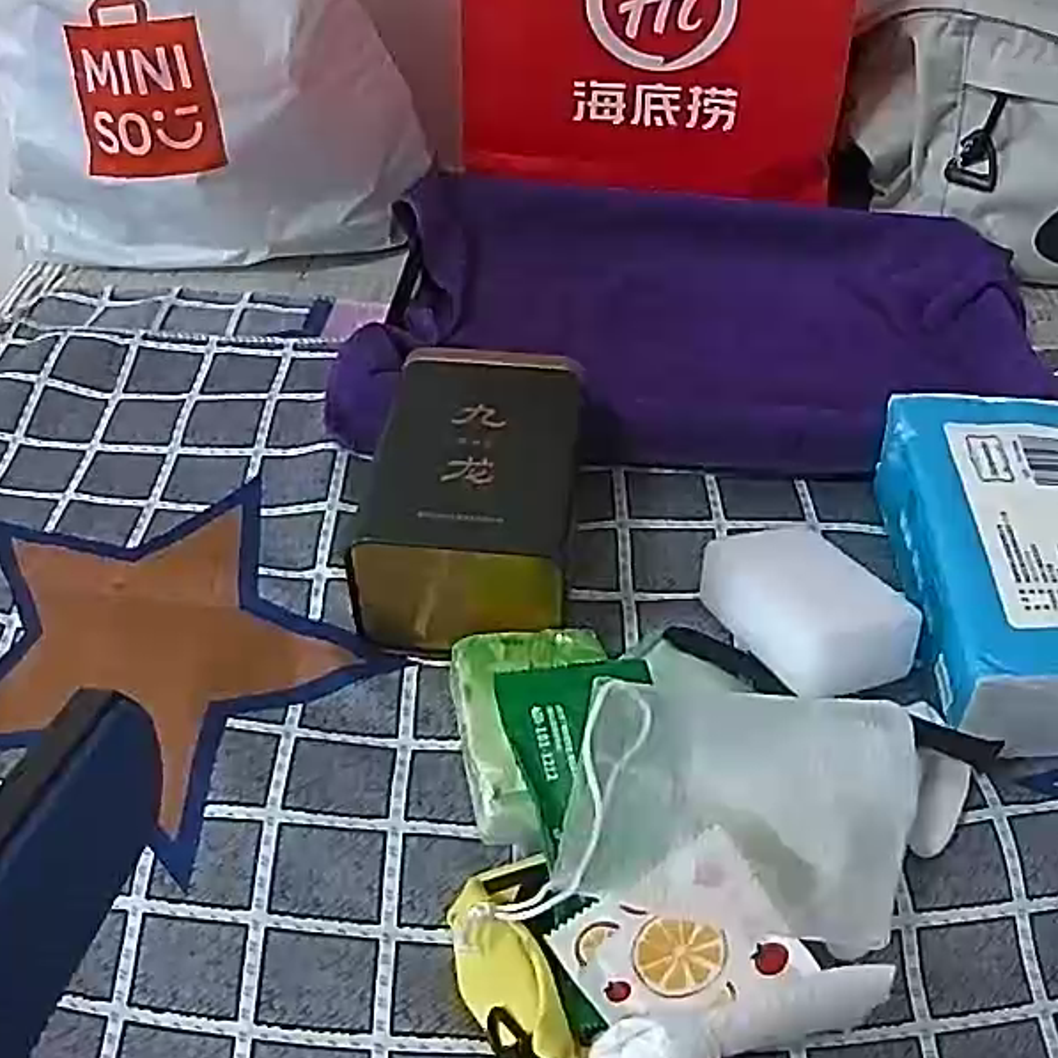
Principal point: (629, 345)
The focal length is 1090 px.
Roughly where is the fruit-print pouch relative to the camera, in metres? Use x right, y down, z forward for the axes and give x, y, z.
(0.022, 0.172, 0.290)
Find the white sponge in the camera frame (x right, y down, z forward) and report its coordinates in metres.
(0.068, 0.081, 0.385)
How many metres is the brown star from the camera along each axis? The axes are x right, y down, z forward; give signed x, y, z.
(-0.187, 0.103, 0.393)
